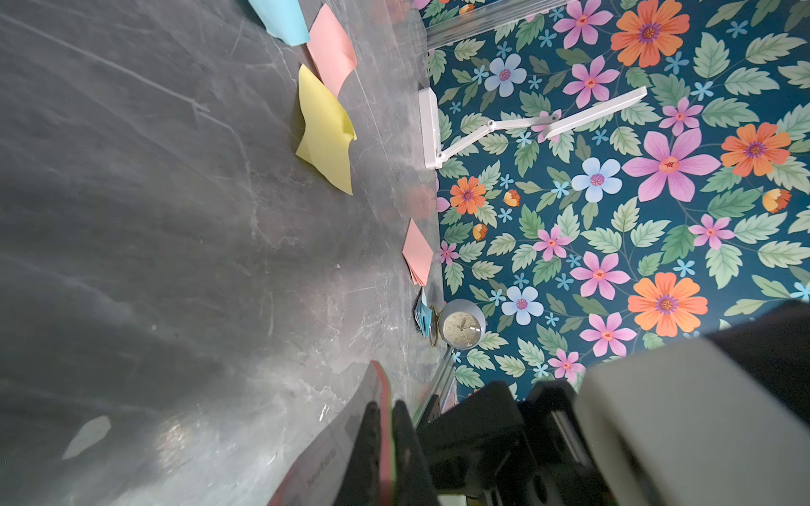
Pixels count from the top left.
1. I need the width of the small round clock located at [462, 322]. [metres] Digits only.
0.086
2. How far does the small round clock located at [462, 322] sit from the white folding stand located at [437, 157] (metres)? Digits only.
0.314
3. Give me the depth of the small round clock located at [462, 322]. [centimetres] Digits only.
53.1
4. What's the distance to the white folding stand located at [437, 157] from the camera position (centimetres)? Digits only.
58.1
